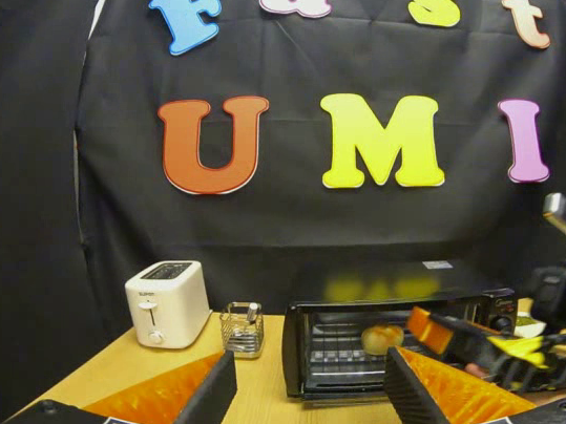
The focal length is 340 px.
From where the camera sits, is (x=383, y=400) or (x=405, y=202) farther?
(x=405, y=202)

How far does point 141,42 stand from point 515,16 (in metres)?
1.212

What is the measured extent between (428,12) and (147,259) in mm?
1163

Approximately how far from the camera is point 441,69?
30.61 inches

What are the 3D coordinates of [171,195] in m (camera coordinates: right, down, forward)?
(-0.295, -0.048, 0.851)

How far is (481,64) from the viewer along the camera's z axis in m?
0.761

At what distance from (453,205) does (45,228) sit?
3.481ft

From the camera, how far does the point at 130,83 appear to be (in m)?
0.826

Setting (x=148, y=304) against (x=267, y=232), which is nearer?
(x=148, y=304)

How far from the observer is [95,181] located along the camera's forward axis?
84.0cm

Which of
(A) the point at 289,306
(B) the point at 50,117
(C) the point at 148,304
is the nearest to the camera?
(A) the point at 289,306

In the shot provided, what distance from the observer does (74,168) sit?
81.0 centimetres

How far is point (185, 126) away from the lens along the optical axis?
2.767 ft

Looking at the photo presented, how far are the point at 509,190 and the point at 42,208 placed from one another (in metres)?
1.241

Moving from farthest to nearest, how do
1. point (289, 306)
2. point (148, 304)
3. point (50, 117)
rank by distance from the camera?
1. point (50, 117)
2. point (148, 304)
3. point (289, 306)

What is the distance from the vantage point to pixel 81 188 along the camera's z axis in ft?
2.722

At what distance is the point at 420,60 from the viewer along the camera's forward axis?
0.784 meters

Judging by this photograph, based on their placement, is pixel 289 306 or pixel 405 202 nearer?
pixel 289 306

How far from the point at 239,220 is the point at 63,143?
56.1 centimetres

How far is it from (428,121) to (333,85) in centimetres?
27.2

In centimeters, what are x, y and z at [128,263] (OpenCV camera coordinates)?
(-43.9, 16.5, 86.8)

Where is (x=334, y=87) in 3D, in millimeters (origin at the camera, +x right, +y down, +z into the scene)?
(128, -367, 808)

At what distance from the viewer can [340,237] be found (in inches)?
31.81
